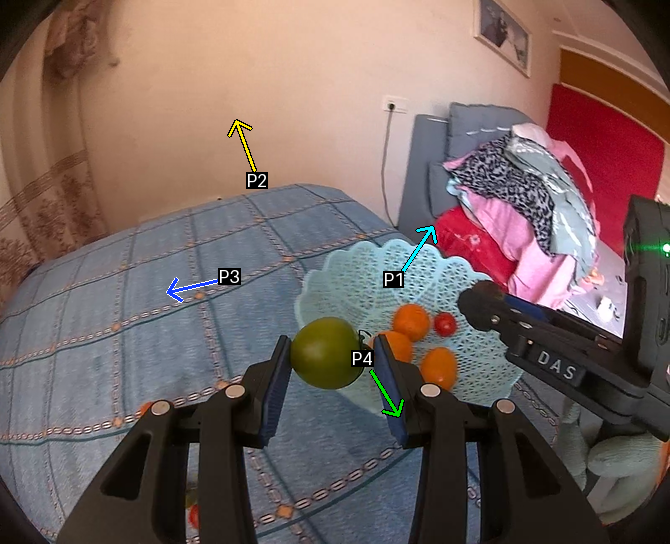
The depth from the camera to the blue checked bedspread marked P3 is two hundred ninety millimetres.
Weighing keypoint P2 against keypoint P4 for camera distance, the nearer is keypoint P4.
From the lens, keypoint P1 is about one thousand four hundred sixty-nine millimetres away.
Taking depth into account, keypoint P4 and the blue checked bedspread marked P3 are three hundred twenty-three millimetres apart.
